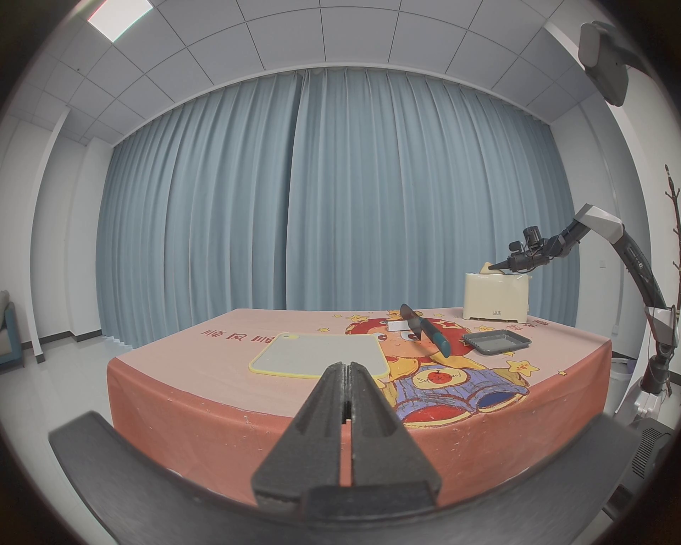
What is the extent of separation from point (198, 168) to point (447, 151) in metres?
2.06

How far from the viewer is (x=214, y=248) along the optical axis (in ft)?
4.16

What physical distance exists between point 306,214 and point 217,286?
0.89 m

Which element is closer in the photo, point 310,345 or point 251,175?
point 310,345

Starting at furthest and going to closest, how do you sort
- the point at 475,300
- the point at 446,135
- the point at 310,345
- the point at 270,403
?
the point at 446,135, the point at 475,300, the point at 310,345, the point at 270,403

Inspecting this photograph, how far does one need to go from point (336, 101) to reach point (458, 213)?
4.455ft

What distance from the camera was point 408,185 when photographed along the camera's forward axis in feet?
3.95

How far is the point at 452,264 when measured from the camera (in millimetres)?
1228

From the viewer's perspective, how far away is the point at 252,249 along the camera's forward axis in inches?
47.93

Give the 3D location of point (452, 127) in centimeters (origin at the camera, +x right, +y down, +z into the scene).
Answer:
(97.3, -123.2, 118.4)

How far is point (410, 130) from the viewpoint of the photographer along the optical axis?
1211 millimetres

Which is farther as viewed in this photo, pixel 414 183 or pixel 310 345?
pixel 414 183

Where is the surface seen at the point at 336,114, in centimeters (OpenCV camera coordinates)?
(-2.5, -126.4, 122.4)

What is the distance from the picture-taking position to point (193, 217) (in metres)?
1.25

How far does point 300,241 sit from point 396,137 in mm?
1090

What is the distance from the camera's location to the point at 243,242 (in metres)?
1.25

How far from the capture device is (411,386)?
24.6 centimetres

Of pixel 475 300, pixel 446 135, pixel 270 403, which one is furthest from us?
pixel 446 135

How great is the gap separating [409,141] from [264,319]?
1550 mm

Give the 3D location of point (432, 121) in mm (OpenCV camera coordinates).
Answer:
(787, -1264, 1196)

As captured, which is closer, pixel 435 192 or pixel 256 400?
pixel 256 400

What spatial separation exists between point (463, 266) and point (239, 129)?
2126mm

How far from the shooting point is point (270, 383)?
0.26 meters
